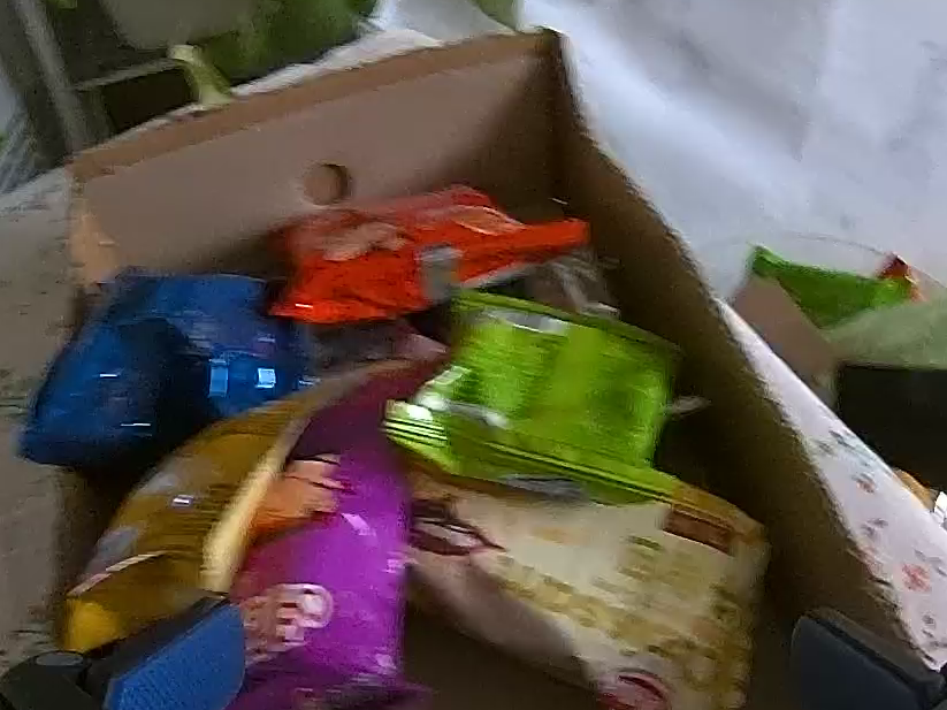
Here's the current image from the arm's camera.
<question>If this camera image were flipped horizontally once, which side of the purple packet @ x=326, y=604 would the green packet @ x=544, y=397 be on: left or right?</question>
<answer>left</answer>
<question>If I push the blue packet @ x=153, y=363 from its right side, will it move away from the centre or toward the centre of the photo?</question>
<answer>away from the centre</answer>
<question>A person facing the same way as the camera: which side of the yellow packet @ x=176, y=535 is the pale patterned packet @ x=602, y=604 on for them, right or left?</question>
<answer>right</answer>
